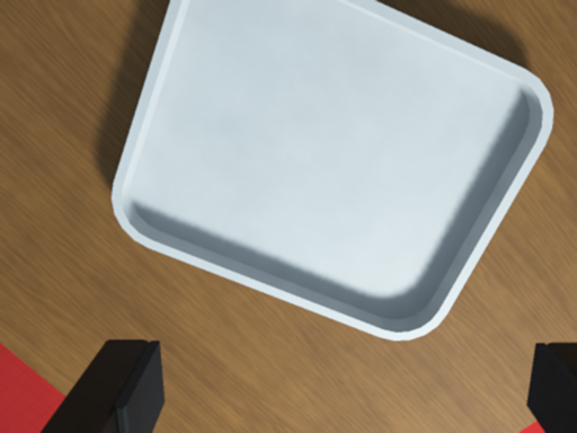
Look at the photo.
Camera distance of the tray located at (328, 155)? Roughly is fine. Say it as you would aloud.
thirty-six centimetres
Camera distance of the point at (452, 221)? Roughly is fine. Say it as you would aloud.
thirty-seven centimetres
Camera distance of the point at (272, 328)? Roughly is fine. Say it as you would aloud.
forty centimetres
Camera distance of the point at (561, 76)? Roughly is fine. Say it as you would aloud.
thirty-four centimetres
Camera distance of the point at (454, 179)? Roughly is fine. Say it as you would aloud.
thirty-six centimetres
